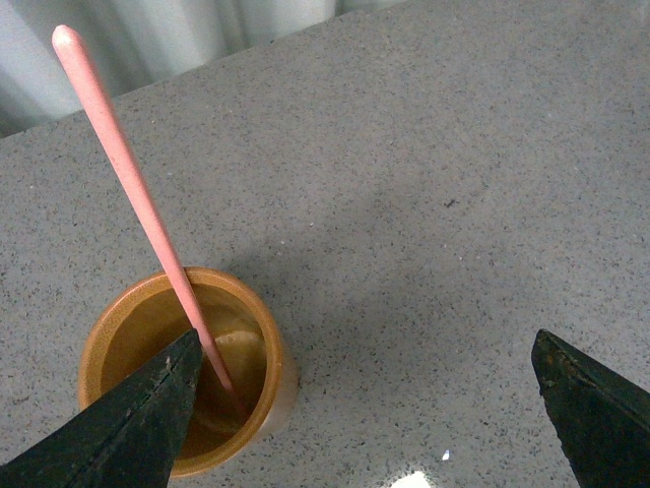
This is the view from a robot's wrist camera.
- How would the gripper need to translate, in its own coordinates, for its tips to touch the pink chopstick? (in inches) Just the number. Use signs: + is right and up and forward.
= (-3.2, 2.5, 2.0)
